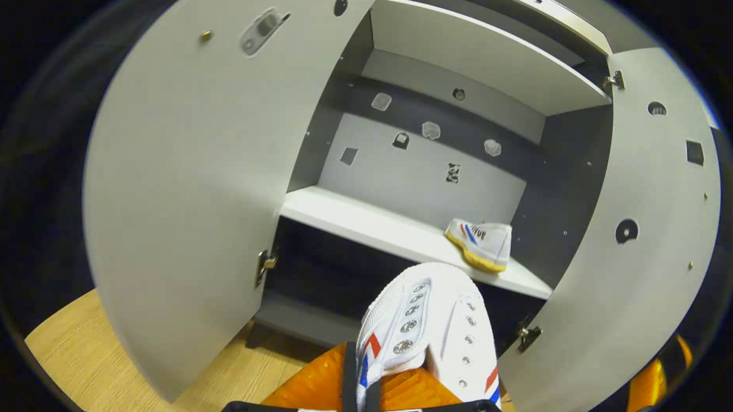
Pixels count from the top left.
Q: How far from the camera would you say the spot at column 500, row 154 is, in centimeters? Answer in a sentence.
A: Along the camera's viewing axis, the spot at column 500, row 154 is 51.1 cm out.
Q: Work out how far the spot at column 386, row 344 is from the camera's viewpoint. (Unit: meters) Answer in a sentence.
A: From the lens, the spot at column 386, row 344 is about 0.106 m away.
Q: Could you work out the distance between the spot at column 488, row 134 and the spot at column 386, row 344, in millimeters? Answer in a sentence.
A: The estimated distance from the spot at column 386, row 344 to the spot at column 488, row 134 is 545 mm.
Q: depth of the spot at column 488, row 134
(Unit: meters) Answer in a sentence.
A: The estimated depth of the spot at column 488, row 134 from the camera is 0.502 m.
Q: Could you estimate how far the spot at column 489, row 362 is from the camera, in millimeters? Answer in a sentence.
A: The distance from the camera to the spot at column 489, row 362 is 94 mm.
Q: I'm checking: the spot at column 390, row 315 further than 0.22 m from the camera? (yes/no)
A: no
